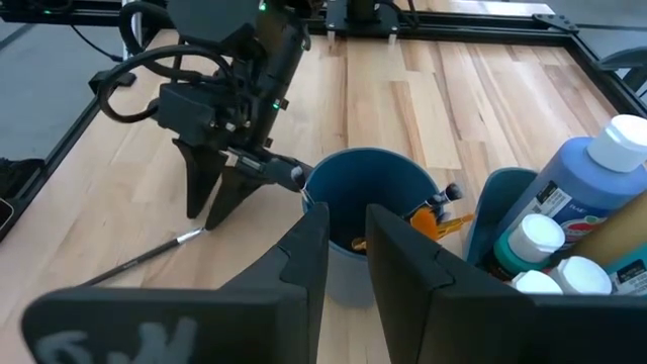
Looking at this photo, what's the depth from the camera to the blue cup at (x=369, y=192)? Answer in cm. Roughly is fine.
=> 24 centimeters
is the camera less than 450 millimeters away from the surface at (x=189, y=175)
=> yes
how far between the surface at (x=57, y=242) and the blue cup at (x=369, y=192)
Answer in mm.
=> 299 millimeters
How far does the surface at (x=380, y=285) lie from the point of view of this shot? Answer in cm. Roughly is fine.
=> 9 centimeters
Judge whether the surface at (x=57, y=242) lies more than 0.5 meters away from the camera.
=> no
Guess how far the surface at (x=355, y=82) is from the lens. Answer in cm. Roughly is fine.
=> 49 centimeters
